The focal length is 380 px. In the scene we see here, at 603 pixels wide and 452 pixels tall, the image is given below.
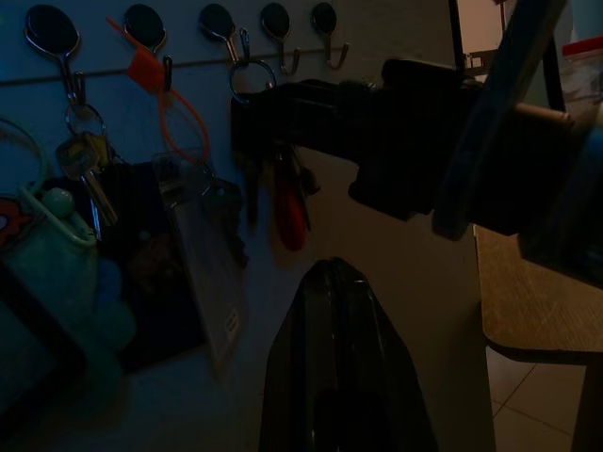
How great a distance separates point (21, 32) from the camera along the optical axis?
0.517 feet

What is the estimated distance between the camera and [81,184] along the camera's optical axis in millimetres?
166

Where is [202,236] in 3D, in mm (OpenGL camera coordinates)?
(-53, -4, -200)

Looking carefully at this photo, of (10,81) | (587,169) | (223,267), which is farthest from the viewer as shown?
(223,267)

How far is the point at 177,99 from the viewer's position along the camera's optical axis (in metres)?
0.201

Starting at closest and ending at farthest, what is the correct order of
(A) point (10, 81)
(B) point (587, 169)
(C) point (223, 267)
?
1. (B) point (587, 169)
2. (A) point (10, 81)
3. (C) point (223, 267)

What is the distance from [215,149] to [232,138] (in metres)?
0.012

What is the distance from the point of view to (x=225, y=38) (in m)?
0.214

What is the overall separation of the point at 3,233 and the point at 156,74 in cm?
10.2

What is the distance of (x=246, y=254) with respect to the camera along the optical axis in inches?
9.06

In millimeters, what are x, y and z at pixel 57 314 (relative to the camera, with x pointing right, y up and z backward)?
(-90, -32, -138)

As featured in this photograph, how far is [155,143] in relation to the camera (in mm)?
197

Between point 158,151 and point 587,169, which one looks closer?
point 587,169

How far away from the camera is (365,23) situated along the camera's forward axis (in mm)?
282

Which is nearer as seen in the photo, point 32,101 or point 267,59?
point 32,101

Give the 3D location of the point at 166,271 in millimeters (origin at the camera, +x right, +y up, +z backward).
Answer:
(-65, -20, -181)

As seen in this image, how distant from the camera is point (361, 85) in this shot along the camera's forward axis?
15.1 centimetres

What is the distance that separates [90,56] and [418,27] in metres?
0.272

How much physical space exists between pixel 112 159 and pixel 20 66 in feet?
0.170

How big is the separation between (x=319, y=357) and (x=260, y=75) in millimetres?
199

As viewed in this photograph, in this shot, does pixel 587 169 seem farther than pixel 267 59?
No

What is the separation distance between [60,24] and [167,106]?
55mm

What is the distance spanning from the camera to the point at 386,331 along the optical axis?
8.0cm
